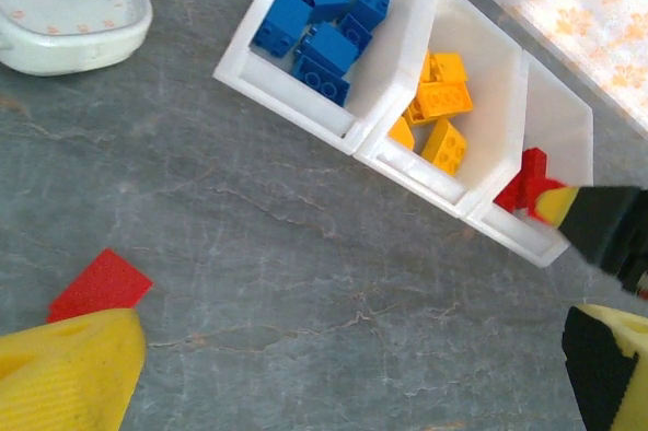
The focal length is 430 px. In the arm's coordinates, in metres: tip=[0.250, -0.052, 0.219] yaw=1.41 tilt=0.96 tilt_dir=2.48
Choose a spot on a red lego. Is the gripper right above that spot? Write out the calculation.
Red lego: at (111, 283)
Going straight down, the gripper lands at: (156, 327)
Offset right in the picture ~ -0.032 m
Offset up in the picture ~ 0.021 m
Picture right, in the arm's axes = (cos(yaw), sin(yaw)) = (cos(1.41), sin(1.41)) = (0.160, 0.987)
Picture up, in the arm's axes = (-sin(yaw), cos(yaw)) = (-0.987, 0.160)
Move = offset right * picture right + offset up * picture up = -0.032 * (0.160, 0.987) + 0.021 * (-0.987, 0.160) = (-0.026, -0.028) m
Target = tip + move = (0.250, -0.052) + (-0.026, -0.028) = (0.224, -0.080) m
Distance to move = sqrt((-0.026)**2 + (-0.028)**2) = 0.038 m
Lined up (within 0.02 m)? 0.038 >= 0.02, so no
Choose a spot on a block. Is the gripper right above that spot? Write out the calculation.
Block: at (446, 147)
Going straight down, the gripper lands at: (156, 327)
Offset right in the picture ~ 0.218 m
Offset up in the picture ~ 0.153 m
Picture right, in the arm's axes = (cos(yaw), sin(yaw)) = (cos(1.41), sin(1.41)) = (0.160, 0.987)
Picture up, in the arm's axes = (-sin(yaw), cos(yaw)) = (-0.987, 0.160)
Move = offset right * picture right + offset up * picture up = 0.218 * (0.160, 0.987) + 0.153 * (-0.987, 0.160) = (-0.116, 0.240) m
Target = tip + move = (0.250, -0.052) + (-0.116, 0.240) = (0.134, 0.188) m
Distance to move = sqrt((-0.116)**2 + 0.240**2) = 0.267 m
Lined up (within 0.02 m)? 0.267 >= 0.02, so no
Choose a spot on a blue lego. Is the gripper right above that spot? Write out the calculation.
Blue lego: at (280, 31)
Going straight down, the gripper lands at: (156, 327)
Offset right in the picture ~ 0.054 m
Offset up in the picture ~ 0.215 m
Picture right, in the arm's axes = (cos(yaw), sin(yaw)) = (cos(1.41), sin(1.41)) = (0.160, 0.987)
Picture up, in the arm's axes = (-sin(yaw), cos(yaw)) = (-0.987, 0.160)
Move = offset right * picture right + offset up * picture up = 0.054 * (0.160, 0.987) + 0.215 * (-0.987, 0.160) = (-0.204, 0.088) m
Target = tip + move = (0.250, -0.052) + (-0.204, 0.088) = (0.046, 0.036) m
Distance to move = sqrt((-0.204)**2 + 0.088**2) = 0.222 m
Lined up (within 0.02 m)? 0.222 >= 0.02, so no
